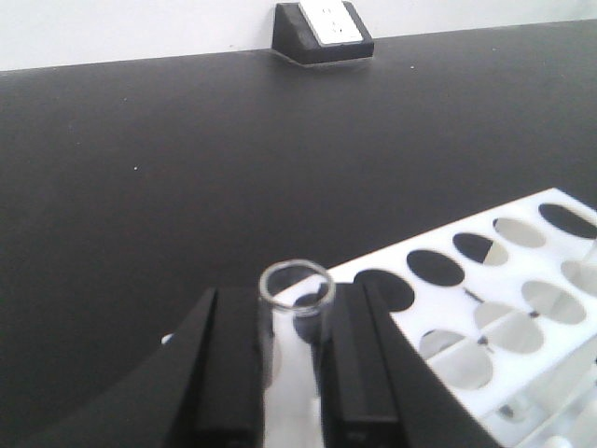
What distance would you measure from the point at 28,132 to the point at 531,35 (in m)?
1.004

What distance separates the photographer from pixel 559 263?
0.652 feet

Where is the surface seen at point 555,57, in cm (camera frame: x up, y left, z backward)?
(27.8, -50.4, -87.7)

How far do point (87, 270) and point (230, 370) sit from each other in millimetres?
247

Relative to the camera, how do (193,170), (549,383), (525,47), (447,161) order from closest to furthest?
(549,383) < (193,170) < (447,161) < (525,47)

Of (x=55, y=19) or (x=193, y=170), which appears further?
(x=55, y=19)

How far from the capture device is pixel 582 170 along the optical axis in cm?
49.2

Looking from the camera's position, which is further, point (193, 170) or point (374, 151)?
point (374, 151)

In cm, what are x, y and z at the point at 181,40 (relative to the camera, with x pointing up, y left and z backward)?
(23.5, 15.3, -66.3)

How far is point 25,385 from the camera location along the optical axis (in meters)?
0.229

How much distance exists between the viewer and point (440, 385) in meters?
0.077

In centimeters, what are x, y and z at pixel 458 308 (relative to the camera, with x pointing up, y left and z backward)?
(-3.8, -6.2, -17.0)

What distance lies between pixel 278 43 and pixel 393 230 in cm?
46.9

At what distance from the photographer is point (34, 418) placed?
0.709 ft

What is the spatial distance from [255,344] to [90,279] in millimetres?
234

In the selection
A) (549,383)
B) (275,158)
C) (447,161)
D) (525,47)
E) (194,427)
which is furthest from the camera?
(525,47)

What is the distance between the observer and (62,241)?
321 mm

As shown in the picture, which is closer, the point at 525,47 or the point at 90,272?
the point at 90,272

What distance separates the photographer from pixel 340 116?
55.1 centimetres

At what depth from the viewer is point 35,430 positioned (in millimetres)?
210

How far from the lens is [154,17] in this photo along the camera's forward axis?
0.625m

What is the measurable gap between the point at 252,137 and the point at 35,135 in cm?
20.6

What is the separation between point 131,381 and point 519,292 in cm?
15.6
